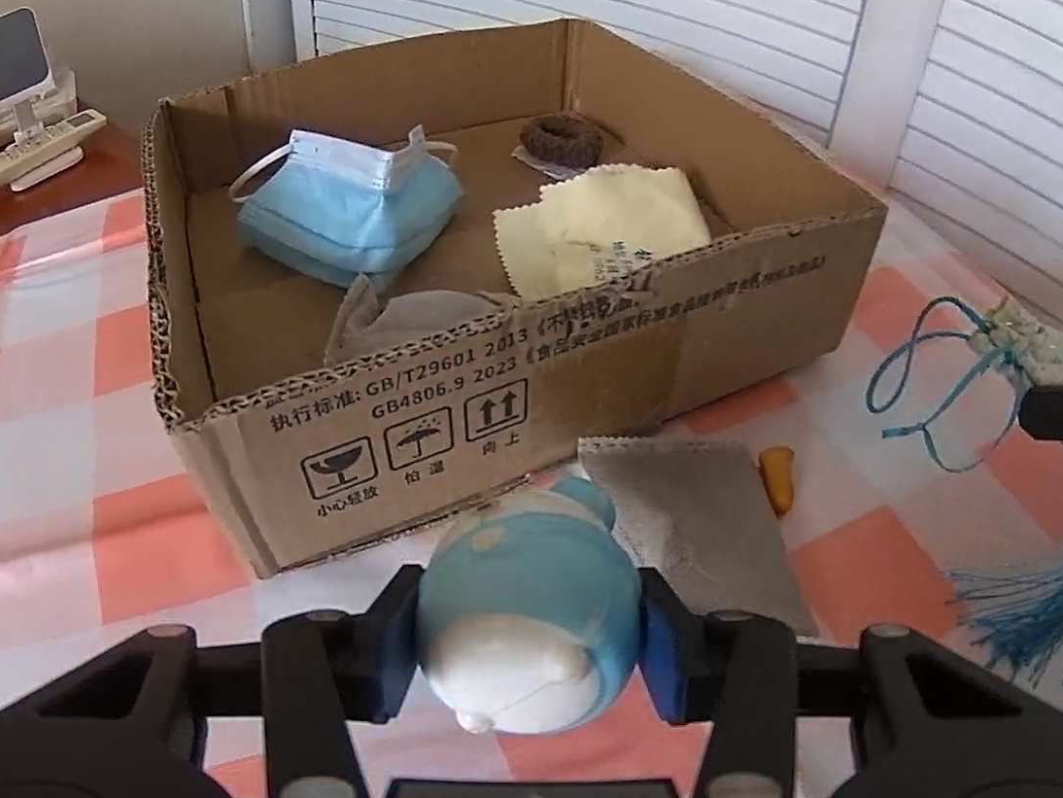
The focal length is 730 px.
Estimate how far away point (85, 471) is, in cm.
23.7
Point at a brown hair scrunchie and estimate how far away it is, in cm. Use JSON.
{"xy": [568, 141], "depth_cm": 35.3}
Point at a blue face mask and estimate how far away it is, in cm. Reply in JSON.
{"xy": [347, 212], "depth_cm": 26.4}
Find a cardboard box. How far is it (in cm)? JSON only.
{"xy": [309, 462], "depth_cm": 18.5}
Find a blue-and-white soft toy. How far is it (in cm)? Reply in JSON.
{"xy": [531, 593], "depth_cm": 11.3}
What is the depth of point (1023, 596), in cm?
21.4
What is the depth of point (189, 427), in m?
0.159
